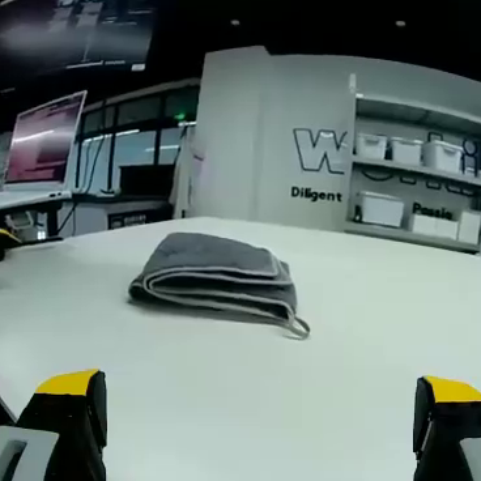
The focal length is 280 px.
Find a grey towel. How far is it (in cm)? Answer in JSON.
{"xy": [194, 269], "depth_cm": 30.2}
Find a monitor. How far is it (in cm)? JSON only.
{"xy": [46, 128], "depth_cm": 51.0}
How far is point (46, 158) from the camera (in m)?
0.51
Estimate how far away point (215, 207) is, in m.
2.95
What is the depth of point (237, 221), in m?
1.27
